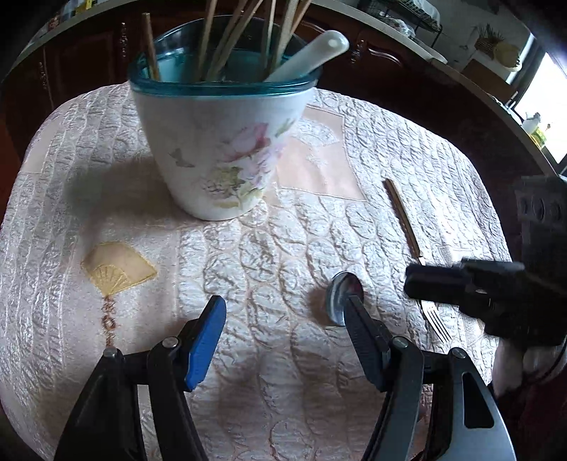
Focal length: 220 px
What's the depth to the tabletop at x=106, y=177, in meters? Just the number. 0.156
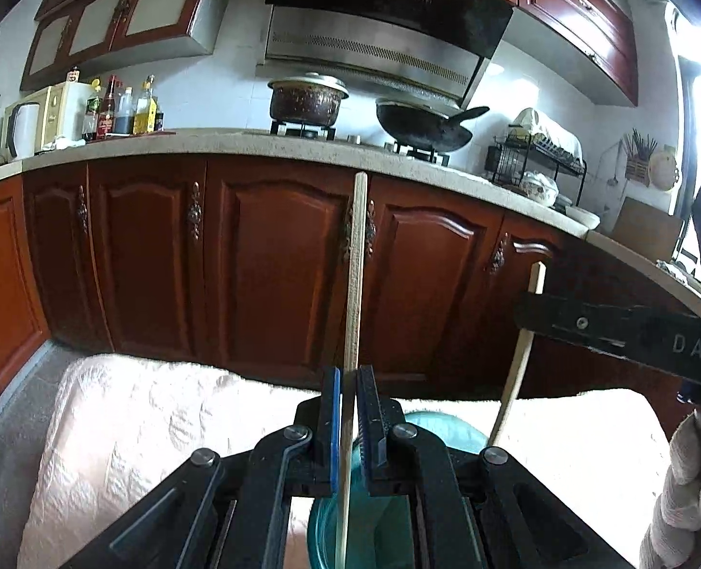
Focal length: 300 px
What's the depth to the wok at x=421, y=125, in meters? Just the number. 0.791
